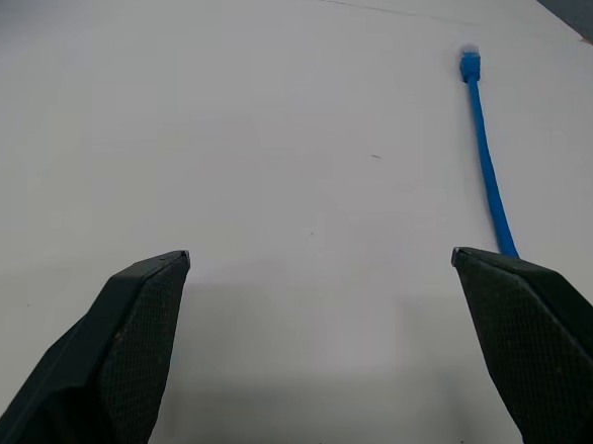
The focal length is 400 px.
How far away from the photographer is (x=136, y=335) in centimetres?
6.7

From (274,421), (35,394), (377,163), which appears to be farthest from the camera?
(377,163)

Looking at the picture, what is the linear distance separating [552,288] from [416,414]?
0.187ft

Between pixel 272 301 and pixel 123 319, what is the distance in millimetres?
64

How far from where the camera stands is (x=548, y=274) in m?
0.076

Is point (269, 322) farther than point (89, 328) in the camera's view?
Yes

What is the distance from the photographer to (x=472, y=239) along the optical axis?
0.160 metres

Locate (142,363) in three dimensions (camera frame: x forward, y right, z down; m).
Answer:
(0.069, -0.027, 0.025)

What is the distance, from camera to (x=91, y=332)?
0.062 metres

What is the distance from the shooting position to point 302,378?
0.111 meters

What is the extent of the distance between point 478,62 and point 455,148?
7.7 cm

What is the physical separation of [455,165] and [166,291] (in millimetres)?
153

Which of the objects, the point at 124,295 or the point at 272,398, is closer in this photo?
the point at 124,295

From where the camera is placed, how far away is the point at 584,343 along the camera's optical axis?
0.061 m

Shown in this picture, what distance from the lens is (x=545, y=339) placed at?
0.068 metres

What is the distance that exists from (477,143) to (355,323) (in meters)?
0.128

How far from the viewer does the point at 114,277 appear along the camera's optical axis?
76mm

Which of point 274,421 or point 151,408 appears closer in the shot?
point 151,408

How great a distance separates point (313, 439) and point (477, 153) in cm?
15.5

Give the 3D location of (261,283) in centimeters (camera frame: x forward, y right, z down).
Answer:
(12.7, -1.1, 2.0)

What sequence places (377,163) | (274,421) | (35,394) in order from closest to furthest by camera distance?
(35,394) → (274,421) → (377,163)

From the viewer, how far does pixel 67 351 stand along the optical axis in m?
0.059

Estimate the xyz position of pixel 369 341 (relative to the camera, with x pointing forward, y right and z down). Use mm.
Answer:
(121, 22, 36)
